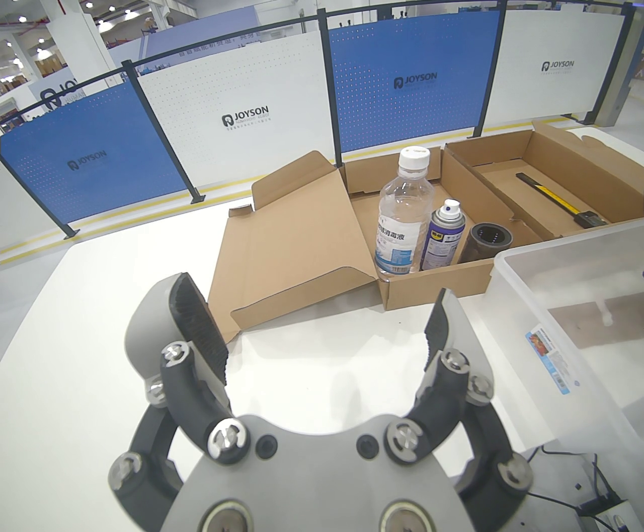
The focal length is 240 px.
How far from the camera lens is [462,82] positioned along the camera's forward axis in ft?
6.61

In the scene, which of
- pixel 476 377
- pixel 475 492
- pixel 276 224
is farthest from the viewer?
pixel 276 224

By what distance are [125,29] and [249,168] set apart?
1760 mm

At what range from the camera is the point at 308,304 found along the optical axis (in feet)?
1.00

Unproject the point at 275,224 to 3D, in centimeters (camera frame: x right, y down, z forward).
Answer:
(-7.9, -9.9, 46.4)

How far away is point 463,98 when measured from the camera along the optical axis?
6.941 feet

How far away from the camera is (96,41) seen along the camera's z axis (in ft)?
6.44

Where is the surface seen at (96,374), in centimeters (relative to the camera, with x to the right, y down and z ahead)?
(-32.9, 14.5, 33.9)

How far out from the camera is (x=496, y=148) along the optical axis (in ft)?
1.68

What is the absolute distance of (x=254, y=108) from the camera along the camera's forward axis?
1998 millimetres

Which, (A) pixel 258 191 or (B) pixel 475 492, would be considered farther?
(A) pixel 258 191

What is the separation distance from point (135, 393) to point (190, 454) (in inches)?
4.96

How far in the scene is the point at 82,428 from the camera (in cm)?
28.8

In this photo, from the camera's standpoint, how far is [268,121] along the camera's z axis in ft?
6.84

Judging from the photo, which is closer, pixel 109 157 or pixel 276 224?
pixel 276 224

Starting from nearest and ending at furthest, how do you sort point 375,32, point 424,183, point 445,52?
1. point 424,183
2. point 375,32
3. point 445,52

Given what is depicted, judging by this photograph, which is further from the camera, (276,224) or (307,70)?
(307,70)

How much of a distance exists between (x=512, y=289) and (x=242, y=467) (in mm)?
282

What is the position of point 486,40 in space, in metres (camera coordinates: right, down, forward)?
(1.390, -1.943, 1.786)

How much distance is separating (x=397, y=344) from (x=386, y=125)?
2.51 m

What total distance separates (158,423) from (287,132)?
2.51 m

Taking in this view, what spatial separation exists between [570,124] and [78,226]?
211.57 inches

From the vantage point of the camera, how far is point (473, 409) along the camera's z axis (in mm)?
79
